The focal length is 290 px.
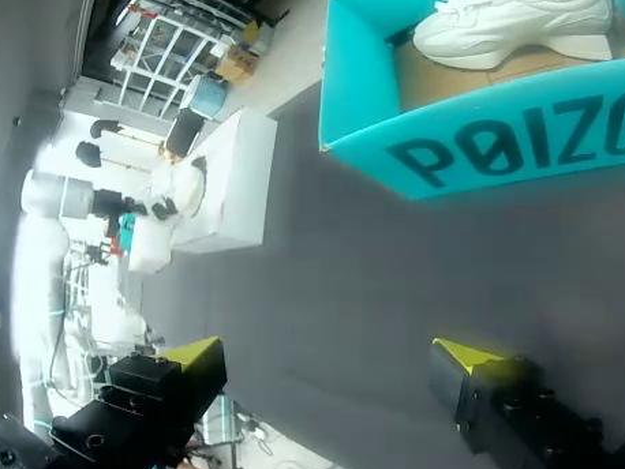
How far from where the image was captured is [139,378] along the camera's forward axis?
6.5 centimetres

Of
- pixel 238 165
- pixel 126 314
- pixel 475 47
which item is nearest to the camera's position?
pixel 475 47

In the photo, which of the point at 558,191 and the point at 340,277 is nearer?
the point at 558,191

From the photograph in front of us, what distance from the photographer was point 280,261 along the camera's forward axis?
1.722 ft

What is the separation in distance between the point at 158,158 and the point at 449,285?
16.281 ft

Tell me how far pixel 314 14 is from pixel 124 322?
456.6cm

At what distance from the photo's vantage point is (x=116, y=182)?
3.687 meters

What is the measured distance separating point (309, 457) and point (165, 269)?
1.305m

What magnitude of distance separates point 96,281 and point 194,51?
11.063ft

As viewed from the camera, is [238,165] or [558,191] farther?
[238,165]

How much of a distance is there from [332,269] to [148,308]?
1.416m

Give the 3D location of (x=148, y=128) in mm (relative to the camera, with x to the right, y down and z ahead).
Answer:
(-2778, -1760, 4037)

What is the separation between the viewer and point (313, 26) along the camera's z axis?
2.178 meters

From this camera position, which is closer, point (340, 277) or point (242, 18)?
point (340, 277)

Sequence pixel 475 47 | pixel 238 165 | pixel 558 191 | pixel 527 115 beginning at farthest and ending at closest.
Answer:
1. pixel 238 165
2. pixel 475 47
3. pixel 558 191
4. pixel 527 115

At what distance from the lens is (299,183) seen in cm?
52.7

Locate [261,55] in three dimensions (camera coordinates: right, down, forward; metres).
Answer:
(-0.631, -2.099, 2.878)

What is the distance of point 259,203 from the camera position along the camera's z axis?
586 mm

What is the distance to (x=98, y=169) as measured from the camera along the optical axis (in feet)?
11.450

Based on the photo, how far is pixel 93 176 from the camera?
342.8cm

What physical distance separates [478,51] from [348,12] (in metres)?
0.192

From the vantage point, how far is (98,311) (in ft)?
10.413

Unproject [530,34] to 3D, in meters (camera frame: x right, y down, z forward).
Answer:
(0.241, -0.230, 0.195)
